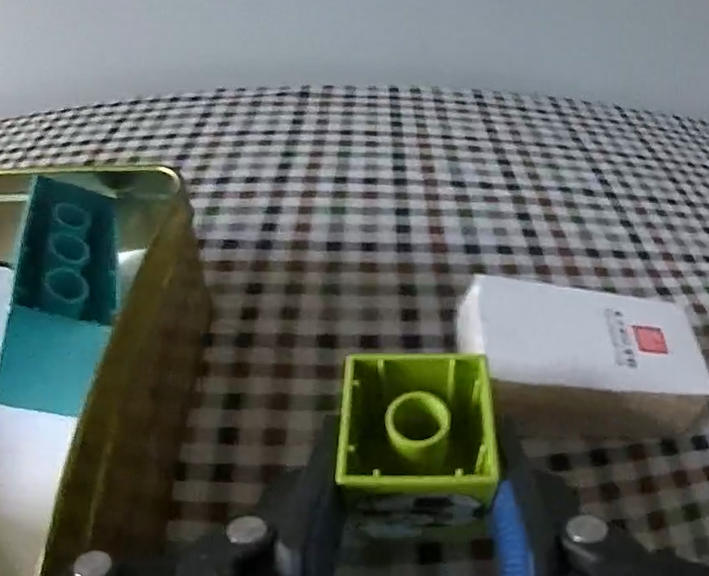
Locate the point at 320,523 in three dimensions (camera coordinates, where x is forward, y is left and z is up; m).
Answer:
(0.085, 0.007, -0.042)

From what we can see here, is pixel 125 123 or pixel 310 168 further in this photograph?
pixel 125 123

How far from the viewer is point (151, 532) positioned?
0.113 m

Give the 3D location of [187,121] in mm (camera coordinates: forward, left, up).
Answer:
(278, 98, 96)

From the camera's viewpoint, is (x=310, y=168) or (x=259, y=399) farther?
(x=310, y=168)

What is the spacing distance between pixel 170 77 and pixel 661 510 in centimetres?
35.3

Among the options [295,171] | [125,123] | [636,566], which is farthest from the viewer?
[125,123]

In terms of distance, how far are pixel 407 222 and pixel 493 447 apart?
0.134m

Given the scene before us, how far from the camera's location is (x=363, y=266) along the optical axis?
0.195m

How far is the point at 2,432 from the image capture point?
5.15 inches

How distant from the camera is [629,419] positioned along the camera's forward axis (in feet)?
0.441

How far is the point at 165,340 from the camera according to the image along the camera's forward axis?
12.9cm

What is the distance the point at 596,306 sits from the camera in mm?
148

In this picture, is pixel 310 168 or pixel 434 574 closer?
pixel 434 574

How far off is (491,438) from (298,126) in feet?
0.725

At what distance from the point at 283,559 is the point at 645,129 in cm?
35.1

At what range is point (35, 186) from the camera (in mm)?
140

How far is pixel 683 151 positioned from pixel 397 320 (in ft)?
0.841

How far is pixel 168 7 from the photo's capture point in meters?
0.279

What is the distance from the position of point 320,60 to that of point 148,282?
0.245 m

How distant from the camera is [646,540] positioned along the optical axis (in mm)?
117

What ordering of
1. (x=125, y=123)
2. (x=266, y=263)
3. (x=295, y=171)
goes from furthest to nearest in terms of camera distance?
(x=125, y=123), (x=295, y=171), (x=266, y=263)

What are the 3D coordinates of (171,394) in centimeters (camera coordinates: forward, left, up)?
(13.4, 5.1, -2.9)
